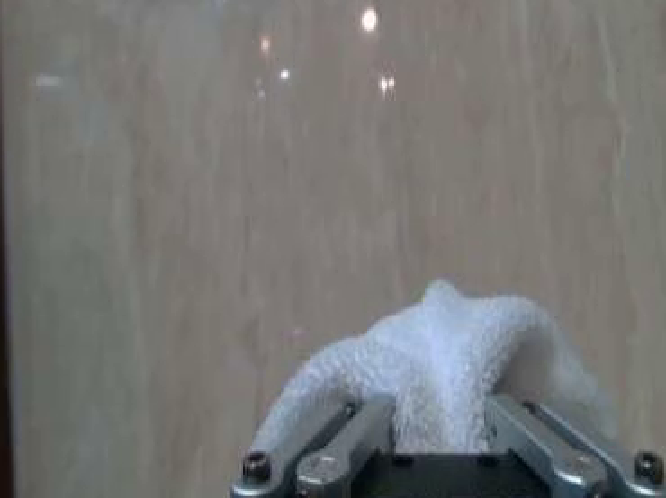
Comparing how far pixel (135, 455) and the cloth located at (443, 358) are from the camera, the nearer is the cloth located at (443, 358).
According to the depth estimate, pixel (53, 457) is 13.1 in from the camera.
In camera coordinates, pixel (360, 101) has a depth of 11.8 in.
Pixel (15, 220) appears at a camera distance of 13.5 in.
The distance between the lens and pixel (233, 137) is 12.4 in.
